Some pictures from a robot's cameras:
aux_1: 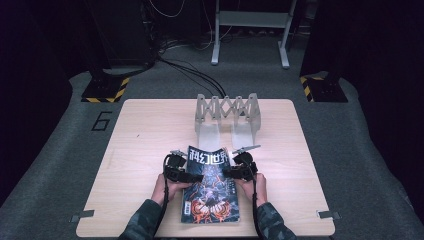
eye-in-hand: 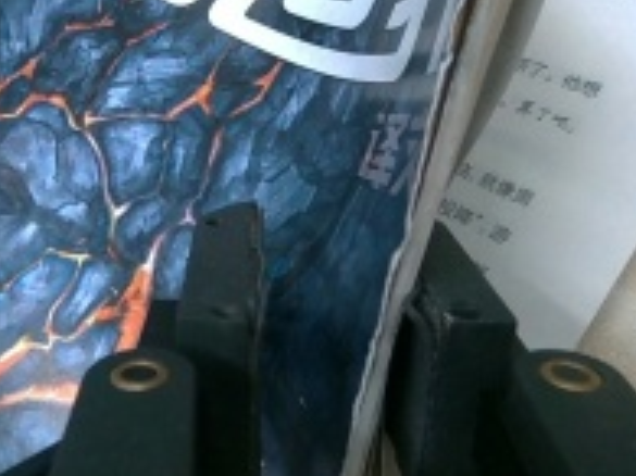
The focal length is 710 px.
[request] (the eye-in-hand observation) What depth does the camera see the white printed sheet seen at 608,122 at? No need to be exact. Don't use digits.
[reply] One hundred twenty-three millimetres.
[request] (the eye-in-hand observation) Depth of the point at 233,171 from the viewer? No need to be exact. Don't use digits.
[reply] One hundred seven millimetres.
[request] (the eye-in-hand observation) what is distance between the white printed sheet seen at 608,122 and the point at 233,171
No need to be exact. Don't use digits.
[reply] Sixty-four millimetres.
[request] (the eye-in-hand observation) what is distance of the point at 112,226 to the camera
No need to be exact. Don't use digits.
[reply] One hundred twenty-seven millimetres.
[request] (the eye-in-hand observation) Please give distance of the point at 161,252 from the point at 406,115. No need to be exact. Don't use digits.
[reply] Forty-two millimetres.
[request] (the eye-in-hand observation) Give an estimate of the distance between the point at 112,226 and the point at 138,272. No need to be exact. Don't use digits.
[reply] Twenty-two millimetres.
